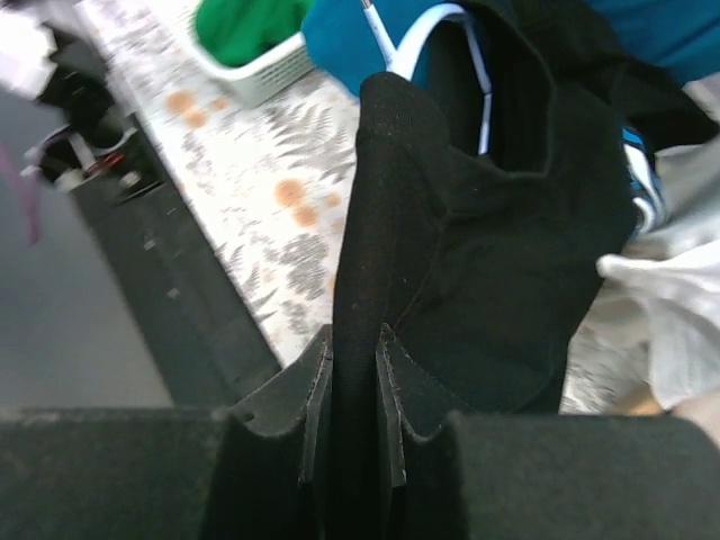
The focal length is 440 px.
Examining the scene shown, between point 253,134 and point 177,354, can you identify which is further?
point 253,134

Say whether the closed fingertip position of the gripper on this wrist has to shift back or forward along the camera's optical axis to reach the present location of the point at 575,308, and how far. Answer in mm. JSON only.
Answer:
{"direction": "forward", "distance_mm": 98}

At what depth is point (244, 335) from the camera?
0.509m

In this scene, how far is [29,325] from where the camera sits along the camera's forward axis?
1.680 feet

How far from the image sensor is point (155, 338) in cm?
50.8

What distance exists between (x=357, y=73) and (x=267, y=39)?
26.3cm

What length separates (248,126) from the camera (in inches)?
23.63

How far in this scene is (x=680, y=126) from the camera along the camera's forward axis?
1.375 feet

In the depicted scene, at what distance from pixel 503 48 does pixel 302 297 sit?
1.134 feet

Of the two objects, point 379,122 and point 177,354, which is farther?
point 177,354

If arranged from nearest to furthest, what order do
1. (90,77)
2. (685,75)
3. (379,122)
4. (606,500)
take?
(606,500)
(379,122)
(685,75)
(90,77)

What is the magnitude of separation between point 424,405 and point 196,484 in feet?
0.173

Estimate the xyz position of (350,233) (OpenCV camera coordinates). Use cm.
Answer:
(-0.3, -1.2, 13.0)

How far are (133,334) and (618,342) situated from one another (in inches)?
22.07

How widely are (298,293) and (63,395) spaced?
0.932ft

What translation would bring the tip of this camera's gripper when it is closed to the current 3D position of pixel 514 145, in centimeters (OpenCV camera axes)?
(9.1, -9.5, 10.8)

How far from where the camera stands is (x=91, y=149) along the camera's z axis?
0.566m

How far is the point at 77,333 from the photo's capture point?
0.509m

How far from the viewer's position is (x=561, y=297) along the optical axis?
241mm

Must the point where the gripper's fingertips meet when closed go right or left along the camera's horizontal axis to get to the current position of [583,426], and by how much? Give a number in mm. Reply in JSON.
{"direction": "right", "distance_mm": 18}

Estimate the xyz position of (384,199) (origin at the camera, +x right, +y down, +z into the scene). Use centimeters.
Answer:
(0.7, -2.3, 13.3)

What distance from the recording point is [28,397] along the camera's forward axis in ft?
1.595

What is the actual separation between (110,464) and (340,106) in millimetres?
630

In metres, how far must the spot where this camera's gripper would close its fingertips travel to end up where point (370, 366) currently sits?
0.037

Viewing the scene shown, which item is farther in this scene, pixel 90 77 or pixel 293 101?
pixel 293 101

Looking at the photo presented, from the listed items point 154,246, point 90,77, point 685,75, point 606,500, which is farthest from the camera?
point 154,246

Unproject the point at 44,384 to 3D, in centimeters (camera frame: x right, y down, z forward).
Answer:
(-35.5, 12.3, 49.1)
